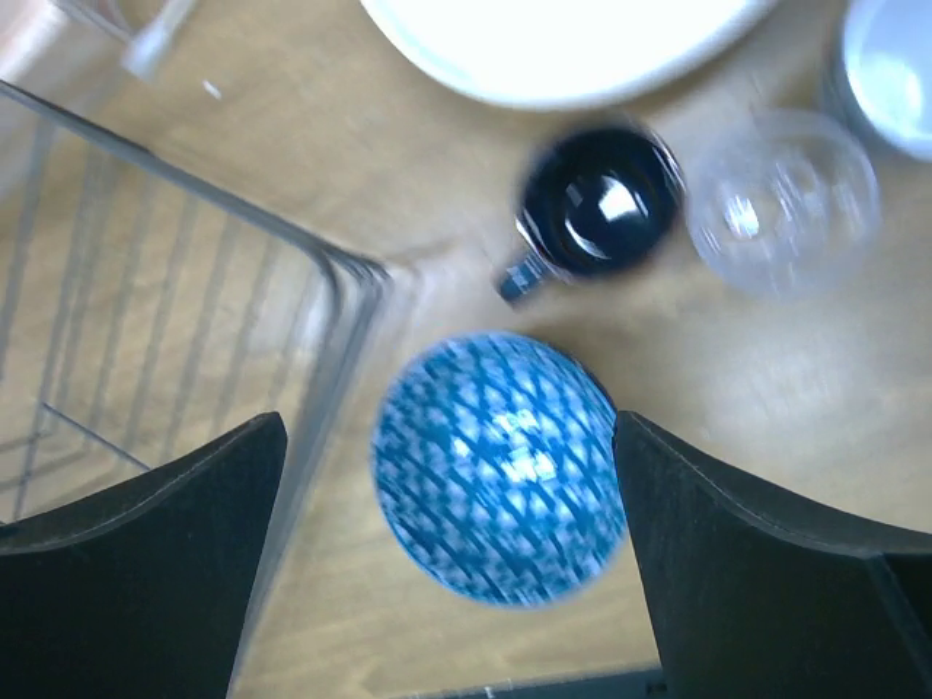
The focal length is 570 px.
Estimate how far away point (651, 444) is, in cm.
11.9
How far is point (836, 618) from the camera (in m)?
0.058
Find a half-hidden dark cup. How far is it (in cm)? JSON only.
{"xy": [603, 195], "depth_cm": 23.3}
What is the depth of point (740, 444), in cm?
29.3
